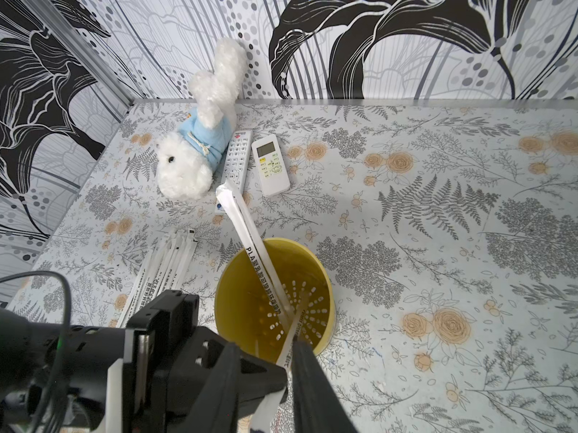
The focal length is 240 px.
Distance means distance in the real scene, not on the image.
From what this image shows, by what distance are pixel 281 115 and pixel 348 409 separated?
1.617 feet

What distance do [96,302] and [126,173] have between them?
29.2 centimetres

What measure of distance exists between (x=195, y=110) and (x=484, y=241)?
496mm

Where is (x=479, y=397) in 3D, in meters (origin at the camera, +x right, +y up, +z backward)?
(0.210, -0.188, -0.292)

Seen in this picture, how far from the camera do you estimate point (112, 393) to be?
122 millimetres

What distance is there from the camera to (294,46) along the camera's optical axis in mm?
471

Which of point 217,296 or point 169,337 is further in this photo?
point 217,296

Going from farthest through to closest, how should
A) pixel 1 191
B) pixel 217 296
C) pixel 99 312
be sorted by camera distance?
1. pixel 1 191
2. pixel 99 312
3. pixel 217 296

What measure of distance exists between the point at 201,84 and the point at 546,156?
612 mm

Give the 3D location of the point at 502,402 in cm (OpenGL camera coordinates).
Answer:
(22.9, -18.9, -28.7)

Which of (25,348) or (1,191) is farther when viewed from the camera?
(1,191)

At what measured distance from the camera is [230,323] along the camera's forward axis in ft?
0.82

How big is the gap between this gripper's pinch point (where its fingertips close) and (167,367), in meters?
0.08

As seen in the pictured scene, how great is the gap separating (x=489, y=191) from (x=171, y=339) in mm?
441

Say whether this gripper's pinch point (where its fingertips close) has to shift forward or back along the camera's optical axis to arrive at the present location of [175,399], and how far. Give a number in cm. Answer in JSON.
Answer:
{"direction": "forward", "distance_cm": 3.9}

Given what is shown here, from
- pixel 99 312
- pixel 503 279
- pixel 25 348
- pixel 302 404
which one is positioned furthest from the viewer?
pixel 99 312

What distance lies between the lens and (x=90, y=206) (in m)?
0.56

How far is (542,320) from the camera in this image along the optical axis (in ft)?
1.01

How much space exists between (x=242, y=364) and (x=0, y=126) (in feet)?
2.46

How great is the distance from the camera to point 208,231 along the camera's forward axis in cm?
45.6

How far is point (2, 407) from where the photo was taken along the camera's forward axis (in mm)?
125

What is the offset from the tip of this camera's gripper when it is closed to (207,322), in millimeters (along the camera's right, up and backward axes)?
(-126, -111, -292)

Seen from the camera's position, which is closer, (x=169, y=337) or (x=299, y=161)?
(x=169, y=337)

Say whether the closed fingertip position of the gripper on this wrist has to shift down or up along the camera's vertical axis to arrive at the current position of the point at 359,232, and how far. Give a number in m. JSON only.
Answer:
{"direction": "up", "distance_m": 0.028}

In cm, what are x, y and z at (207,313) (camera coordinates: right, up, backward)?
(-13.8, -15.0, -39.3)

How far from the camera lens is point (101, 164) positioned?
61.8 centimetres

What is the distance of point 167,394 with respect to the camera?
133 mm
